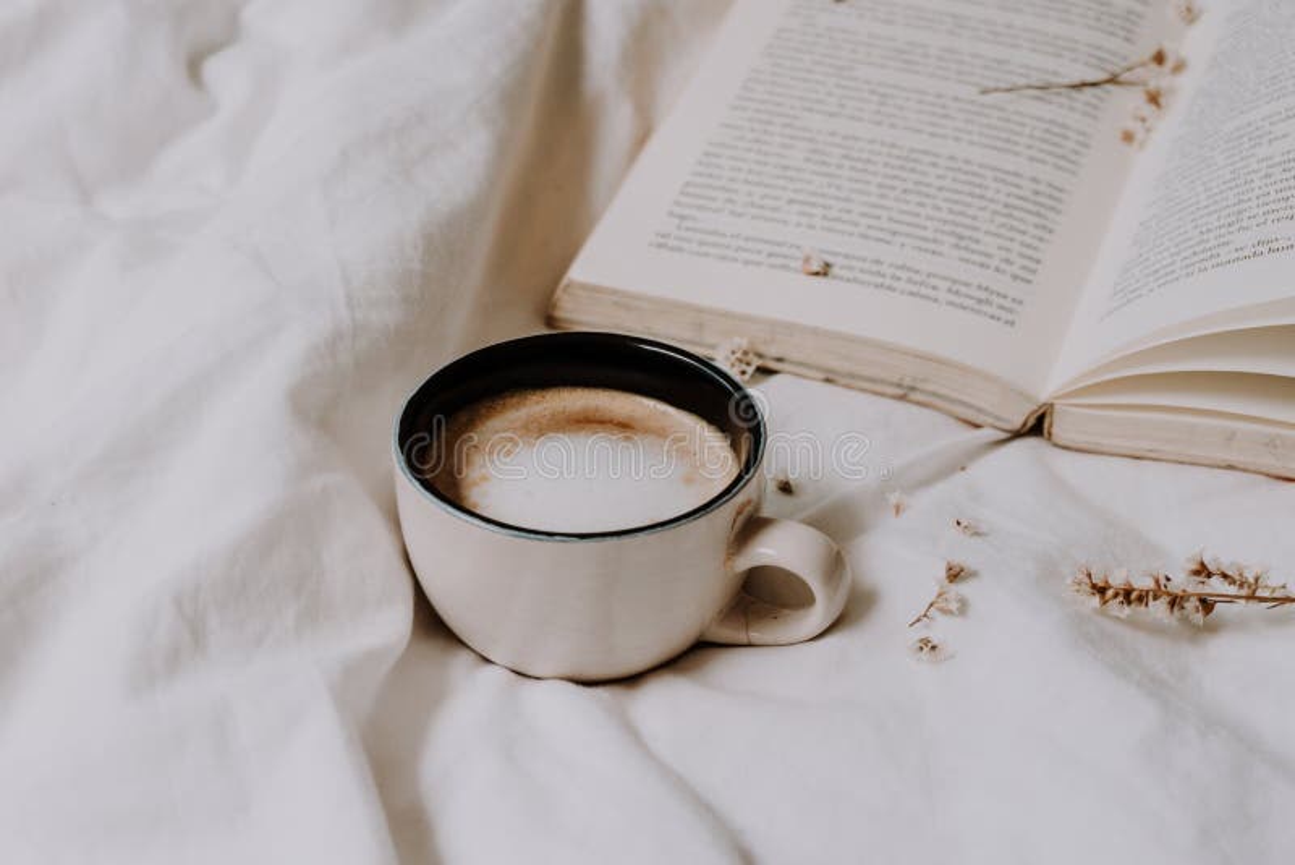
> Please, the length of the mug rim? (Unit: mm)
I'd guess 95 mm.
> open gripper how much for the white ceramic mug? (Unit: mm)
Close to 89 mm.
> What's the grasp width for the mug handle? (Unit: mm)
I'd put it at 32 mm.
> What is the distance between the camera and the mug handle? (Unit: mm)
It's roughly 495 mm from the lens.
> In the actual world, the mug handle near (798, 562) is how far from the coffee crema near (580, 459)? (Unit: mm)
The distance is about 64 mm.
